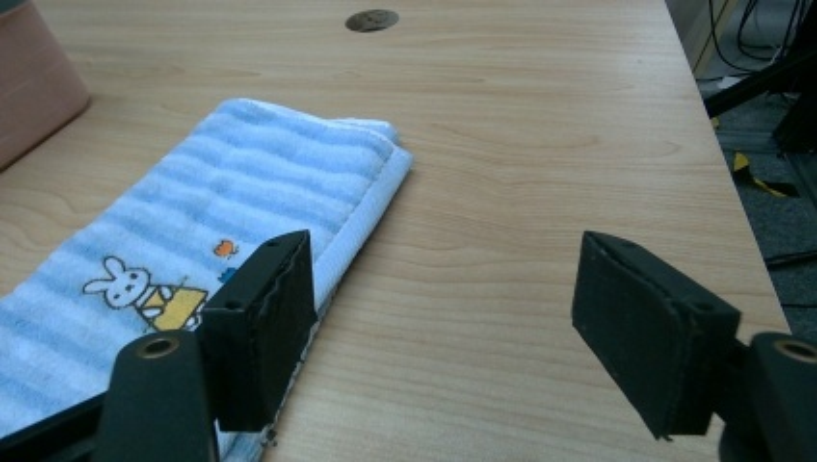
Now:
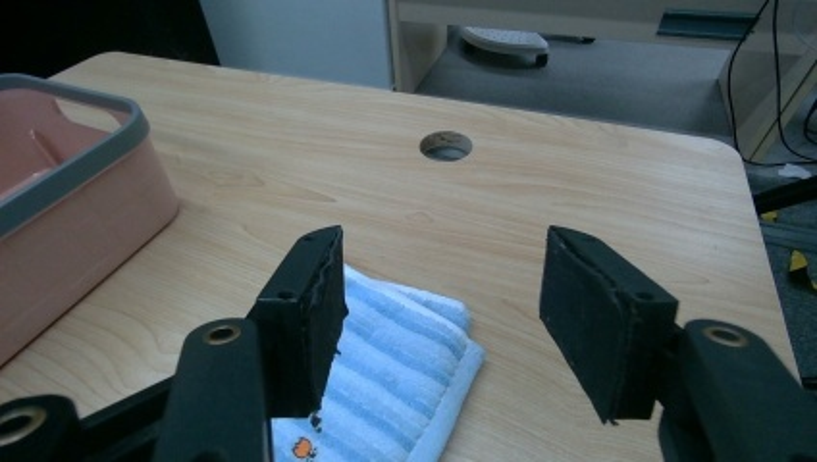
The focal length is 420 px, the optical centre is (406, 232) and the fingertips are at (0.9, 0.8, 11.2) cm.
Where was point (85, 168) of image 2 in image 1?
out of view
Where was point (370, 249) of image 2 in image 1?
[297, 104]
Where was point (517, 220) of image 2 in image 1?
[447, 65]
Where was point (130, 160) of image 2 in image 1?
[12, 23]
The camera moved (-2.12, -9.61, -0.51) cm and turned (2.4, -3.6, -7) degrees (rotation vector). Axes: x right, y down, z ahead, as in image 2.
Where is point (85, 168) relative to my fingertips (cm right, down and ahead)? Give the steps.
Same point in image 1: out of view, so can't triangulate
Depth by eye ≈ 25.5 cm
Right of the camera ≈ -19.7 cm
Down from the camera ≈ -3.9 cm
Offset = (right, down, depth) - fingertips = (-19.7, -3.9, 25.5) - (0.9, 0.8, 11.2) = (-20.6, -4.7, 14.3) cm
Between the fingers? no
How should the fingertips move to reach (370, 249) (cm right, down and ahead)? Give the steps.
Same point in image 1: (297, 104)
Lens distortion: small
Without the rotation = (297, 104) rotated by (-2.4, 3.6, 7) degrees = (341, 114)
Shift in y = 114 - 249 = -135 px
Pixels from centre = 114 - 232 = -118 px
Depth = (focal length × move down - pixels from centre × move ahead) / shift = (420 × (-9.61) - (-118) × (-0.51)) / (-135) = (-4036.2 - 60.18) / (-135) = -4096.38 / (-135) = 30.3 cm
Right of the camera = (x - centre x) × depth / focal length = (370 - 406) × 30.3 / 420 = -2.6 cm
Down from the camera = (y - centre y) × depth / focal length = (249 - 232) × 30.3 / 420 = 1.2 cm
Offset = (right, down, depth) - fingertips = (-2.6, 1.2, 30.3) - (0.9, 0.8, 11.2) = (-3.5, 0.4, 19.1) cm
Between the fingers? no
